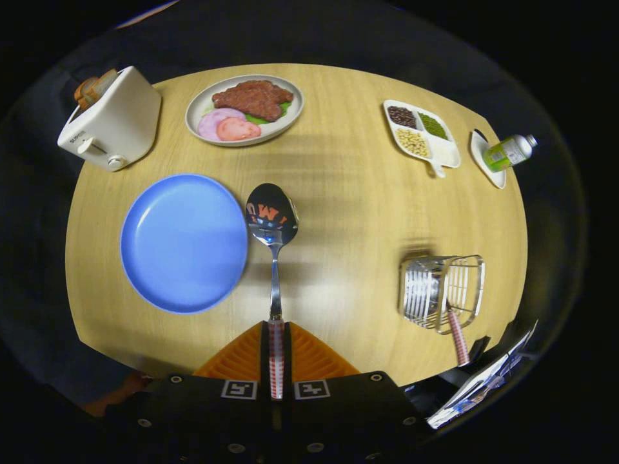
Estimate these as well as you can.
1. Tell me how far into the scene the point at x=305, y=87 sits, measured from the camera. (Unit: centimeters)
32.6
2. Tell me how far into the scene the point at x=307, y=150 sits, measured from the camera. (Unit: centimeters)
30.0
3. Tell me how far into the scene the point at x=280, y=143 sits, measured from the camera. (Unit: centimeters)
29.9
4. Tell me how far into the scene the point at x=196, y=281 sits, measured from the camera. (Unit: centimeters)
25.0
